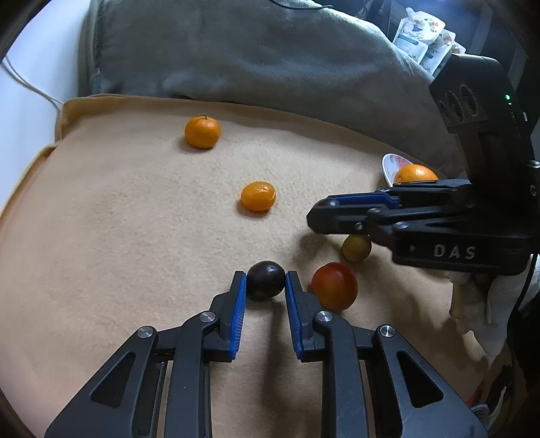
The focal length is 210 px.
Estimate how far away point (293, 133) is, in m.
0.253
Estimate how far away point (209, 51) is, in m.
0.174
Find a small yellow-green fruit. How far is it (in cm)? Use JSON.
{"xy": [354, 247], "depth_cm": 15.1}
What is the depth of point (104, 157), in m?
0.153
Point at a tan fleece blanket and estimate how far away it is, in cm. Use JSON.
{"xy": [135, 215], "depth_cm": 13.3}
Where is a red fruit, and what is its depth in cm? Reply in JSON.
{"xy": [333, 286], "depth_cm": 11.8}
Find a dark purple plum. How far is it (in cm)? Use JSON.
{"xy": [266, 283], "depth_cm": 11.5}
